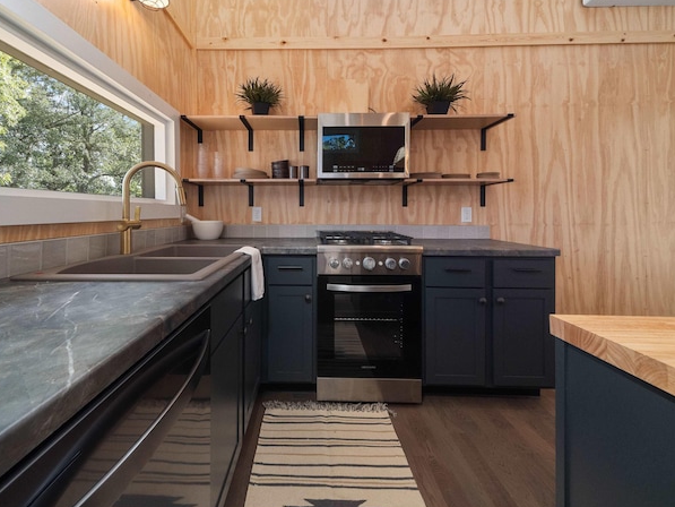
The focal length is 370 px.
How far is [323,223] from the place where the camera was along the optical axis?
2.84m

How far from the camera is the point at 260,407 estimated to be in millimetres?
2099

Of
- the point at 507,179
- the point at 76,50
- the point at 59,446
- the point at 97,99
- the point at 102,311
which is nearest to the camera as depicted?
the point at 59,446

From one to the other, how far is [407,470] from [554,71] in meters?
2.90

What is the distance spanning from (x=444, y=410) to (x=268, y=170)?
6.70 feet

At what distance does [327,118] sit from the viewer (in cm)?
242

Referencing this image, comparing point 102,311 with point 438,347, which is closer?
point 102,311

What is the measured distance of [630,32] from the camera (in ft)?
8.88

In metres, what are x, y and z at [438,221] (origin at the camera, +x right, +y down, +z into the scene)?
(0.77, -0.25, 2.83)

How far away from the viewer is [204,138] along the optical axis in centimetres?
283

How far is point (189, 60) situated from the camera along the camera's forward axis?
2692mm

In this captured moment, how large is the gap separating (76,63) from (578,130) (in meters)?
3.13

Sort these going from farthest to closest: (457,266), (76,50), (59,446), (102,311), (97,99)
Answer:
1. (457,266)
2. (97,99)
3. (76,50)
4. (102,311)
5. (59,446)

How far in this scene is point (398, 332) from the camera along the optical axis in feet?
7.09

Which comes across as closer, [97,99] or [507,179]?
[97,99]

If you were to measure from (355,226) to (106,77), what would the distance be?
1749mm

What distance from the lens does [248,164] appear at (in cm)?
285

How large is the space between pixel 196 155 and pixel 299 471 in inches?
89.0

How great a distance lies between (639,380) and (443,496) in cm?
117

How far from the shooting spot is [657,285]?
9.08 feet

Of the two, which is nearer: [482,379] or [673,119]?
[482,379]

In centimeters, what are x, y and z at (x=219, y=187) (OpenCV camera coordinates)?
(-90, -51, 285)

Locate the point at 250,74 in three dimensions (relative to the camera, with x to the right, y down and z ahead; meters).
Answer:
(-0.66, -1.36, 2.82)
